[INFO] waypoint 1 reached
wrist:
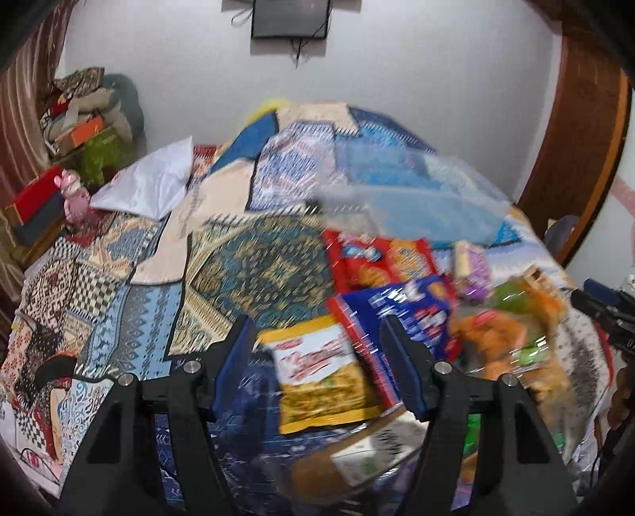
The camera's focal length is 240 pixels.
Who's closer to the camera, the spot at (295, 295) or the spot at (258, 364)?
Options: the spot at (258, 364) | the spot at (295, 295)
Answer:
the spot at (258, 364)
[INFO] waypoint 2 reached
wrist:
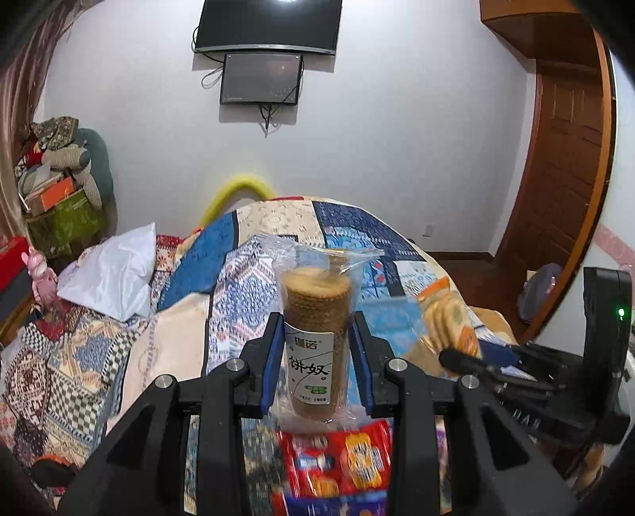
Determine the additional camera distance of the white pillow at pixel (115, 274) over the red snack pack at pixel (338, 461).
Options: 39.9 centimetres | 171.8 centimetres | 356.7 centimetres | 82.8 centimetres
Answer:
39.9 centimetres
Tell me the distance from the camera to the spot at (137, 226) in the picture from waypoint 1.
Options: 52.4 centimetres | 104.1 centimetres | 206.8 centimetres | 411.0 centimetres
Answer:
52.4 centimetres
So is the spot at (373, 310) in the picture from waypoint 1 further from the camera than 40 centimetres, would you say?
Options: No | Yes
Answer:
No
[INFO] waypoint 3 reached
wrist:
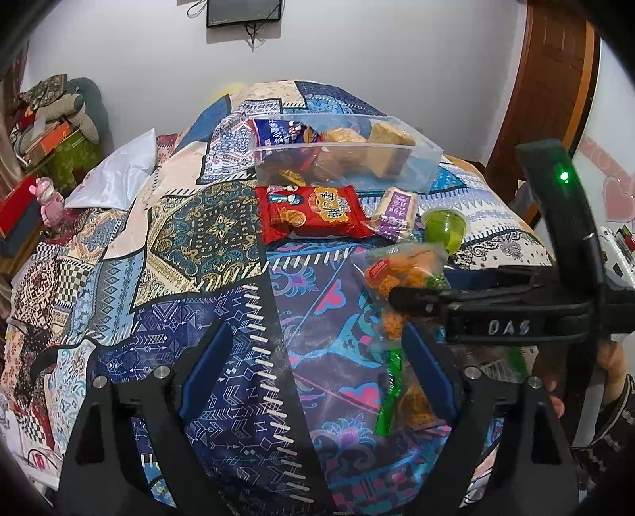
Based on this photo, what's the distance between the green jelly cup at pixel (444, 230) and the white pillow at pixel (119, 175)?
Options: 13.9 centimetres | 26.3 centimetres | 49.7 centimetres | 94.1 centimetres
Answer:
94.1 centimetres
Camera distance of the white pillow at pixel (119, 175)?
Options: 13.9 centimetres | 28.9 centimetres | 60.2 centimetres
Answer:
60.2 centimetres
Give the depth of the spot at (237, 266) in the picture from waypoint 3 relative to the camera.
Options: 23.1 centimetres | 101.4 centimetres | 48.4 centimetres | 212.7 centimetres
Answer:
23.1 centimetres
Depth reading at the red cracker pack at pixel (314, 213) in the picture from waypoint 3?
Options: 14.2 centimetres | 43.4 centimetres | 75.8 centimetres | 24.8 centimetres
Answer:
24.8 centimetres
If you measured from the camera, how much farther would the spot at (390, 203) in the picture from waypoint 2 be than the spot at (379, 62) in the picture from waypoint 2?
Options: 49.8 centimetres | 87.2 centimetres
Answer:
49.8 centimetres
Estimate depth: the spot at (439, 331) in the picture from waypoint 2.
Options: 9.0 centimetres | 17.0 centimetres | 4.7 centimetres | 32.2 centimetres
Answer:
17.0 centimetres
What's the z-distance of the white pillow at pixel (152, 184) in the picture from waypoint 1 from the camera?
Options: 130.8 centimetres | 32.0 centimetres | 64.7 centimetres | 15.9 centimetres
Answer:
64.7 centimetres
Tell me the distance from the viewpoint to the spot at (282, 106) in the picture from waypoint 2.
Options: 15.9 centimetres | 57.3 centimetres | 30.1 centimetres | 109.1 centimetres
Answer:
109.1 centimetres
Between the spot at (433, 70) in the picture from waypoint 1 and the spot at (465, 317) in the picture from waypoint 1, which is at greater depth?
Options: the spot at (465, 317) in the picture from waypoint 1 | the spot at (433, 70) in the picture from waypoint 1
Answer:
the spot at (433, 70) in the picture from waypoint 1
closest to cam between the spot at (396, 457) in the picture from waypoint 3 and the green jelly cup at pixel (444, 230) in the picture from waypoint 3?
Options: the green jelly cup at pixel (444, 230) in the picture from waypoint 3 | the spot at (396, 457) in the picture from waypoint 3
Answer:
the spot at (396, 457) in the picture from waypoint 3
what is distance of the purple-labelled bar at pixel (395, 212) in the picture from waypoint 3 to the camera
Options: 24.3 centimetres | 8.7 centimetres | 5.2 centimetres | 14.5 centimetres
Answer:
24.3 centimetres
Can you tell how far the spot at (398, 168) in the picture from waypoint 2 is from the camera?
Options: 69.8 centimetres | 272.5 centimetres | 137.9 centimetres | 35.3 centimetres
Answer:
137.9 centimetres
